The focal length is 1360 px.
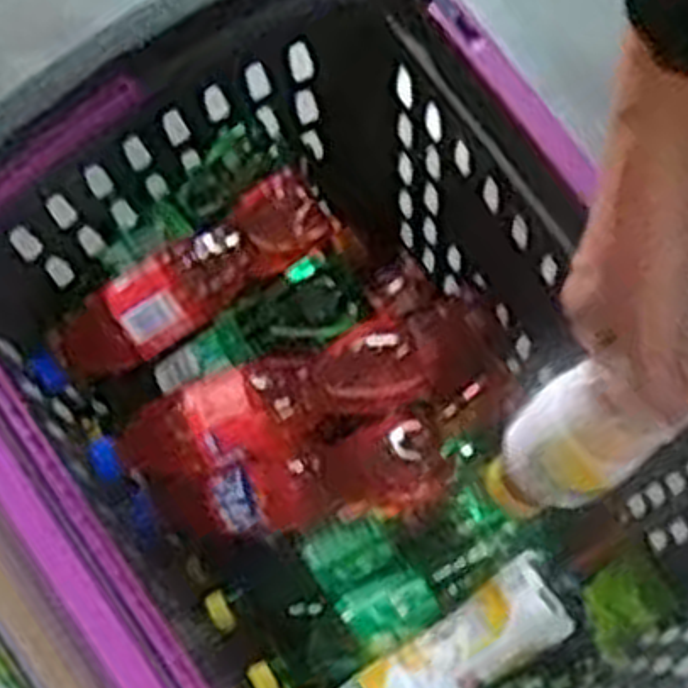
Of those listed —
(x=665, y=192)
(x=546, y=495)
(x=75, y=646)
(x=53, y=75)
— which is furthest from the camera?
(x=53, y=75)

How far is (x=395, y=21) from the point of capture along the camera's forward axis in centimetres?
97.9

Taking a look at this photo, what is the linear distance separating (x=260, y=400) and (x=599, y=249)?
1.301ft

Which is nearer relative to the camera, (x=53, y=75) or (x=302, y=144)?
(x=53, y=75)

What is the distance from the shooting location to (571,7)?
59.60 inches

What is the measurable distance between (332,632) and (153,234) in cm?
33.8

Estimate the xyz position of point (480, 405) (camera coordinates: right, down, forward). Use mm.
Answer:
(118, 54, 1177)

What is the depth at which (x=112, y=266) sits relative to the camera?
107.6 cm

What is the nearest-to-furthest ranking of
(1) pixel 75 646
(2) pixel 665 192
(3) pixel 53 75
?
(2) pixel 665 192 < (1) pixel 75 646 < (3) pixel 53 75

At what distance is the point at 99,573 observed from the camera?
0.878m

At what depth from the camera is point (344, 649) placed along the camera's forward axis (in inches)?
39.09

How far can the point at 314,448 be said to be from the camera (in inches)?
38.72

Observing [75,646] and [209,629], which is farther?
[209,629]

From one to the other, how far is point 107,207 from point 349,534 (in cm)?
30.8

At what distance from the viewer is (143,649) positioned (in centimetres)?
86.3

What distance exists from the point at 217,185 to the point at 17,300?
321mm

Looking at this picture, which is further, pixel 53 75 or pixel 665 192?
pixel 53 75

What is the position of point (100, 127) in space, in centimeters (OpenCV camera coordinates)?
(-17.0, -15.1, 96.5)

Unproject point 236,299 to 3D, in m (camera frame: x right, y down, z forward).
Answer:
(-0.080, -0.033, 1.016)

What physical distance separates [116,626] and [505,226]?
0.402 m

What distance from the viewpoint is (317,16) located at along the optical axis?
99.2 centimetres

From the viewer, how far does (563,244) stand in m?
0.978

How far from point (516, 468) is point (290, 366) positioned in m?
0.254
